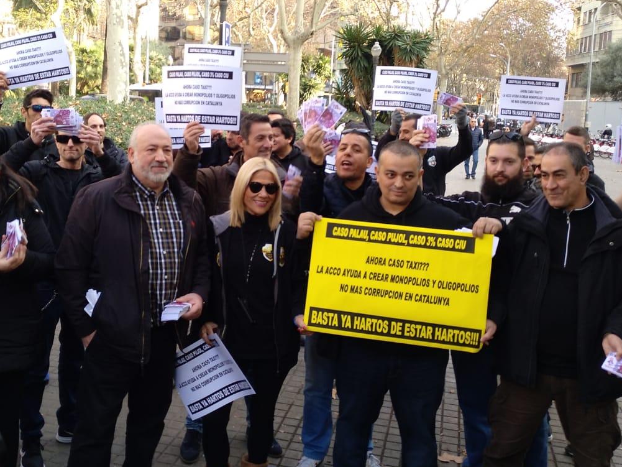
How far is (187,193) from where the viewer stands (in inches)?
157

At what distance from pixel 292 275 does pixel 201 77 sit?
245cm

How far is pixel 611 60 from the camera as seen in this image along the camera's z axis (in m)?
54.6

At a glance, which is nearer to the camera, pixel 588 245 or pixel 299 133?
pixel 588 245

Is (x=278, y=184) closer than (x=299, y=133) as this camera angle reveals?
Yes

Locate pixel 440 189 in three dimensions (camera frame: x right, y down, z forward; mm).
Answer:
(1209, -414, 7063)

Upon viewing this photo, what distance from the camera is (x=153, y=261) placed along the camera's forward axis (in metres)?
3.73

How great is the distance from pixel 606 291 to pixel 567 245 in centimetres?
28

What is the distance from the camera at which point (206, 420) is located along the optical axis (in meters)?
4.06

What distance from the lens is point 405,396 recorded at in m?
3.93

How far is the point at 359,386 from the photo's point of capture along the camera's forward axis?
3.96 meters

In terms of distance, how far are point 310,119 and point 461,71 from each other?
67114 millimetres

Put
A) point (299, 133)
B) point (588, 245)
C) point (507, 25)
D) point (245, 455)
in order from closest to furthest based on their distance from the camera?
point (588, 245) < point (245, 455) < point (299, 133) < point (507, 25)

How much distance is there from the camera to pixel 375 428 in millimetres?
5450

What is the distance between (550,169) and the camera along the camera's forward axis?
3689mm

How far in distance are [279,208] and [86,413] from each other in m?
1.44

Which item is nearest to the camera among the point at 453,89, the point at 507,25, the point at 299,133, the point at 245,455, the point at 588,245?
the point at 588,245

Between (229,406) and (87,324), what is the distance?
0.98 meters

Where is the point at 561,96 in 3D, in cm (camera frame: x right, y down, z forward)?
(233, -128, 705)

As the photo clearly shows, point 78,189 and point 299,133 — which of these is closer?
point 78,189

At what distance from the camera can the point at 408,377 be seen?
3924mm

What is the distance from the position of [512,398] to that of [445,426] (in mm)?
1901

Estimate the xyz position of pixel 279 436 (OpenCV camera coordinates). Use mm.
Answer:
(-220, 1382, 5209)
